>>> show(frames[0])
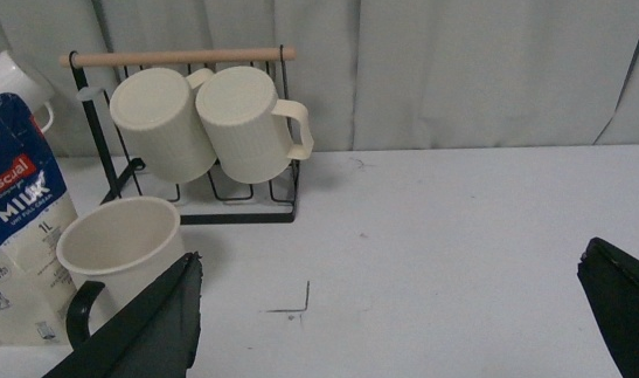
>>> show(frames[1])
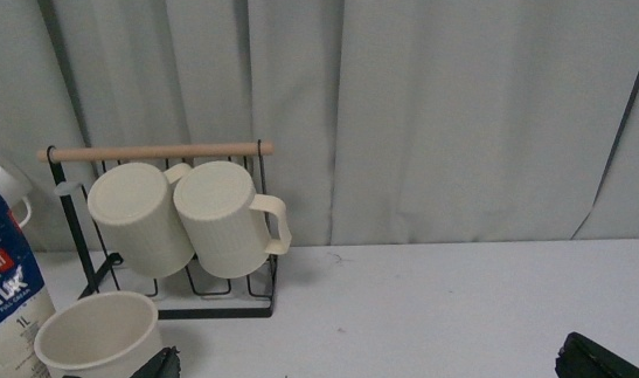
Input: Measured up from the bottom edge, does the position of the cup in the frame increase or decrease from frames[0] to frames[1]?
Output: decrease
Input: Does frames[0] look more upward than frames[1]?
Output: no
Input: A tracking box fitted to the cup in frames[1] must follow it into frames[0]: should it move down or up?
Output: up
